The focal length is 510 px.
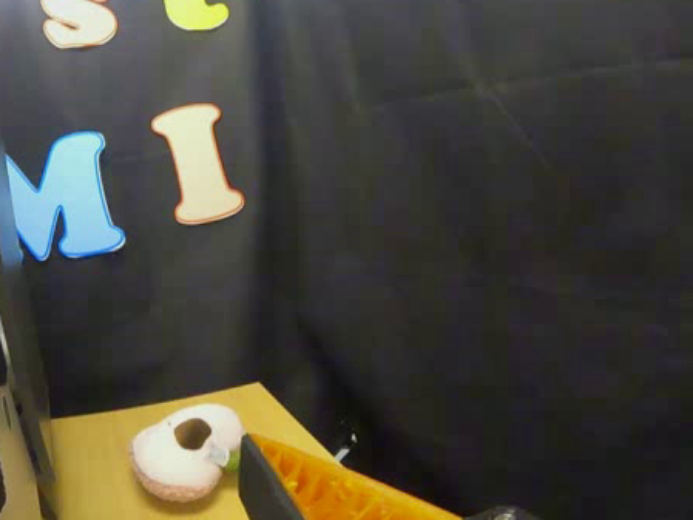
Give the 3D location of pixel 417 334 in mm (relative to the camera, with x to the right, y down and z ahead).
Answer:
(149, 161, 973)

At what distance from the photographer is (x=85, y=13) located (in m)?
0.925

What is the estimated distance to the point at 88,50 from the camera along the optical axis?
934mm

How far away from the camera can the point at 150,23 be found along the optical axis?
1.003 m

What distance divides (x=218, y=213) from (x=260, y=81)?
1.259 ft

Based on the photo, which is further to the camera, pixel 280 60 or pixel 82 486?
pixel 280 60

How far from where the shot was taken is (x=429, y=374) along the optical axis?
95.9 centimetres

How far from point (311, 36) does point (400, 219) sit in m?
0.514

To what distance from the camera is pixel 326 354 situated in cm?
115.1

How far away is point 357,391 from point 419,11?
887 millimetres

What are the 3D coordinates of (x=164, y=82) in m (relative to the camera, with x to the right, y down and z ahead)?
(-0.395, -0.470, 1.021)

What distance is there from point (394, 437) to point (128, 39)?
47.00 inches

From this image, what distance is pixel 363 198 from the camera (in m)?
1.027

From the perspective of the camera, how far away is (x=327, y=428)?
125.4 cm

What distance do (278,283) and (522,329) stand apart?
603 mm

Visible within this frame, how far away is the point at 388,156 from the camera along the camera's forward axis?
970mm

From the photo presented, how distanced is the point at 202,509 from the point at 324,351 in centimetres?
57.4

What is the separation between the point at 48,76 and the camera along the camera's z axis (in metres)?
0.890

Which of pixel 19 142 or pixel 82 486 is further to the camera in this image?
pixel 19 142

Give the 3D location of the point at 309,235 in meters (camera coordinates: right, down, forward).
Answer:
(-0.085, -0.063, 1.137)
